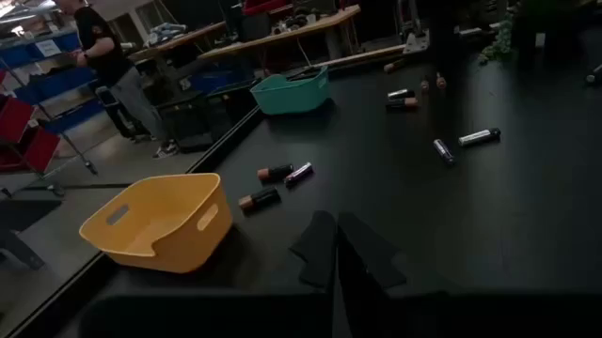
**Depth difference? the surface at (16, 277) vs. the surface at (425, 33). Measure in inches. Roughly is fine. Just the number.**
53

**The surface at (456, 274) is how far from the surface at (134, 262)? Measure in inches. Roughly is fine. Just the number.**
12

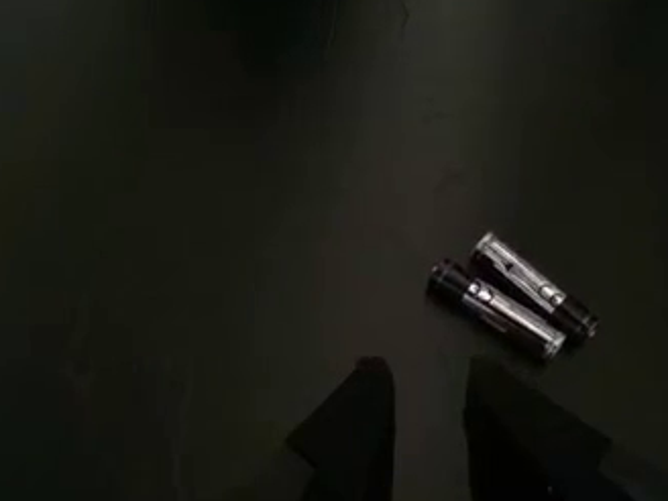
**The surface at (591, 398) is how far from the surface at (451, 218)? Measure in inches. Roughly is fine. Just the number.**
3

